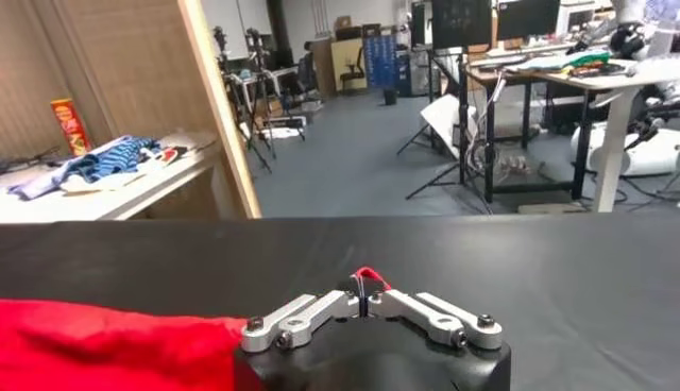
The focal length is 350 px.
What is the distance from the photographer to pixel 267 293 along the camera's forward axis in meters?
0.390

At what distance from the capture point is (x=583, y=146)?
1895mm

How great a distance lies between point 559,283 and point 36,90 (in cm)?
208.5

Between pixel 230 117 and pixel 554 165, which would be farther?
pixel 554 165

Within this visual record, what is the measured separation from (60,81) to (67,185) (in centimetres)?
114.8

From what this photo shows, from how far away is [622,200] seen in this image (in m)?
1.963

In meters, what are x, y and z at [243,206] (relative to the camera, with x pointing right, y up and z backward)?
(-0.312, -0.019, -1.111)

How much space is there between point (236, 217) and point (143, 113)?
23.66 inches

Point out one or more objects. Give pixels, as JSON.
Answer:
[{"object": "shirt", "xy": [106, 345]}]

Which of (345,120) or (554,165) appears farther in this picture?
(345,120)

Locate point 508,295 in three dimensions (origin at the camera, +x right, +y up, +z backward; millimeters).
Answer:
(159, -91, -331)

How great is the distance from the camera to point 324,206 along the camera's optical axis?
2.562 meters

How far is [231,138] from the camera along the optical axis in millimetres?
1033

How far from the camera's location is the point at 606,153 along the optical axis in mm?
1314

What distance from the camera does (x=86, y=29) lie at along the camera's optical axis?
1272 mm

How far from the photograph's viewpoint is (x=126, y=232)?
597 millimetres

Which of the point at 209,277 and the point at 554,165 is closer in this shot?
the point at 209,277

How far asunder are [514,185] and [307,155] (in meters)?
2.162
